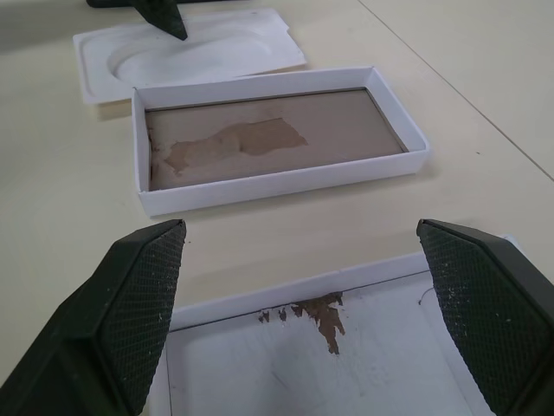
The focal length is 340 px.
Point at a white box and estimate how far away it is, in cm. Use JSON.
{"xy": [193, 197], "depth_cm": 19.4}
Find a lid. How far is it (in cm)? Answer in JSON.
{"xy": [228, 45], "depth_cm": 31.7}
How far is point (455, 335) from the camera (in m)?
0.08
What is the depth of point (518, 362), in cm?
6.1
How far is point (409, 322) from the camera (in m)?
0.17
